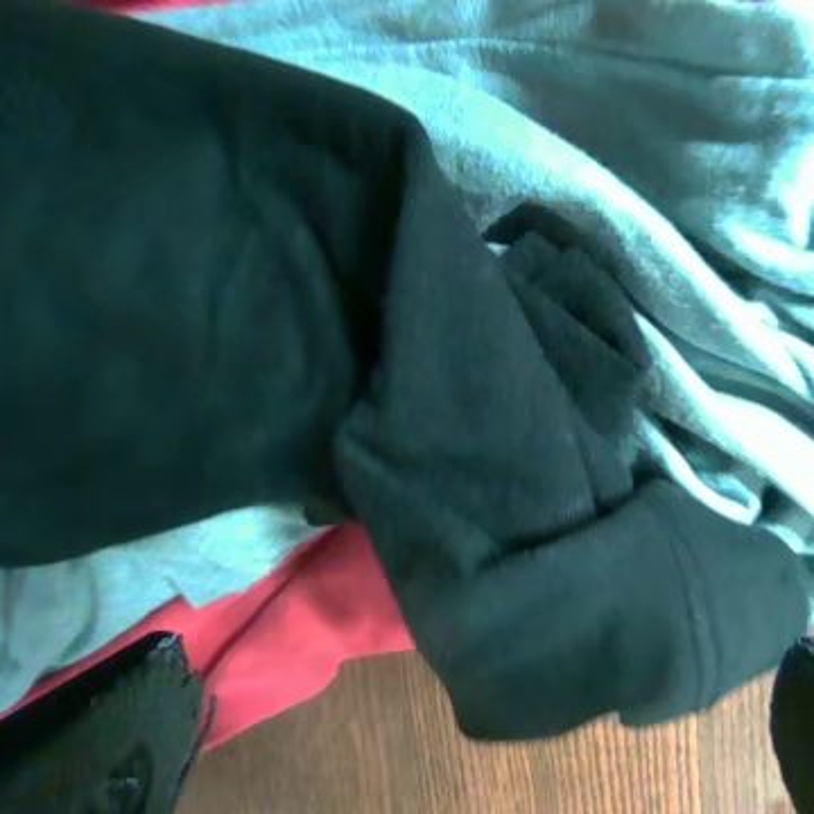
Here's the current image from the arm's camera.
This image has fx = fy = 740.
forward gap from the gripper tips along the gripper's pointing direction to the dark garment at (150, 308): 66 mm
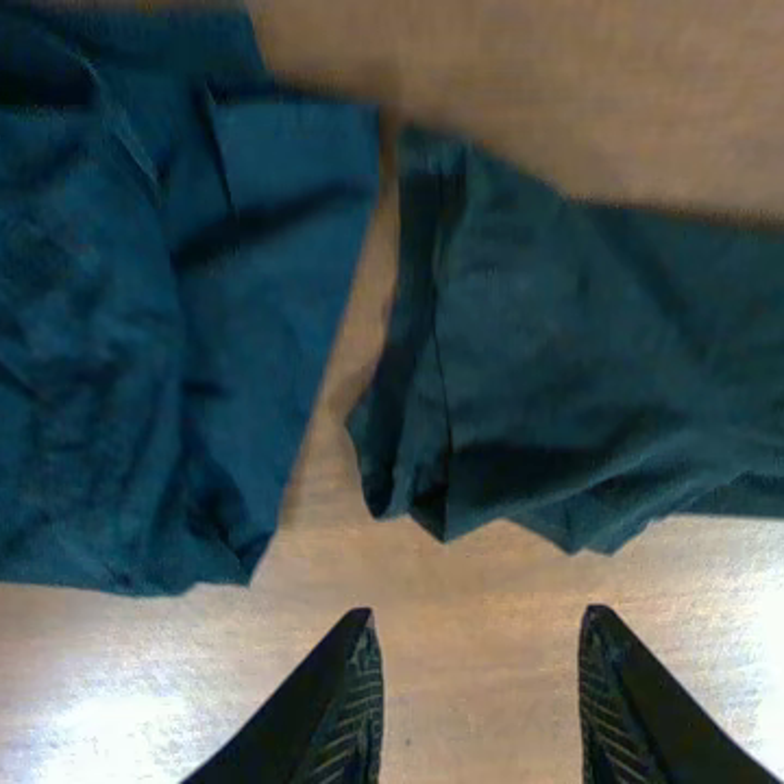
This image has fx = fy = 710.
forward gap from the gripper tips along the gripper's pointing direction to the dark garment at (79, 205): 203 mm
